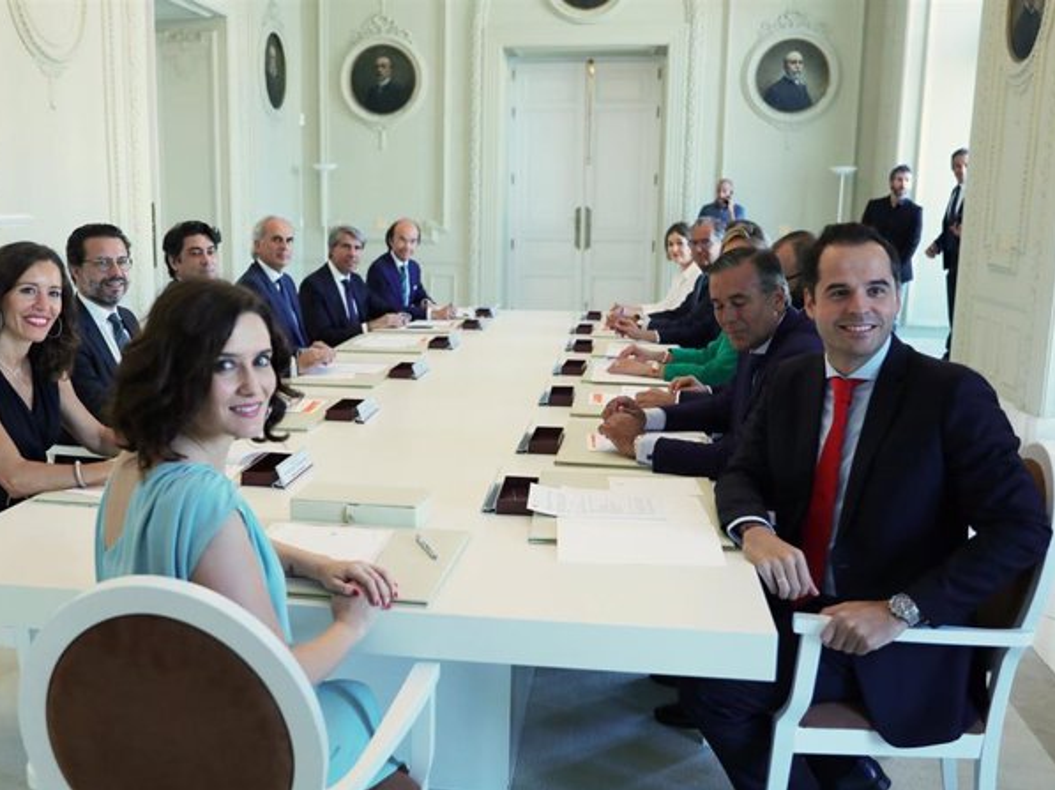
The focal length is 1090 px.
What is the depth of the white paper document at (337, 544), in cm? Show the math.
Endpoints: (266, 529), (391, 538)
Physical span ≈ 21.4 cm
Apparent span = √((391 − 266)² + (538 − 529)²) = 125 px
Distance from the camera = focal length × physical span / apparent span = 1090 × 21.4 / 125 = 186.6 cm
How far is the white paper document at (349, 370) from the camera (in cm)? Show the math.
Endpoints: (302, 372), (387, 372)
Physical span ≈ 30.6 cm
Apparent span = 387 − 302 = 85 px
Distance from the camera = focal length × physical span / apparent span = 1090 × 30.6 / 85 = 392.4 cm
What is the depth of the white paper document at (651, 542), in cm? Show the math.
Endpoints: (556, 540), (721, 544)
Physical span ≈ 29.2 cm
Apparent span = √((721 − 556)² + (544 − 540)²) = 165 px
Distance from the camera = focal length × physical span / apparent span = 1090 × 29.2 / 165 = 192.9 cm
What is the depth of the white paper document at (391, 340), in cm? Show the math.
Endpoints: (341, 344), (427, 347)
Physical span ≈ 37.6 cm
Apparent span = √((427 − 341)² + (347 − 344)²) = 86 px
Distance from the camera = focal length × physical span / apparent span = 1090 × 37.6 / 86 = 476.6 cm
